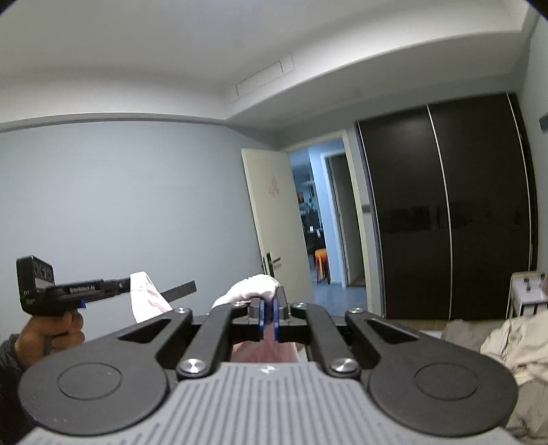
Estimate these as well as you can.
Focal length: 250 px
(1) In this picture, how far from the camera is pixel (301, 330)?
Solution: I'd say 0.09m.
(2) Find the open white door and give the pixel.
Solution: (270, 226)
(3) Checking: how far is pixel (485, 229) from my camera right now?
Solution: It's 1.79m away.
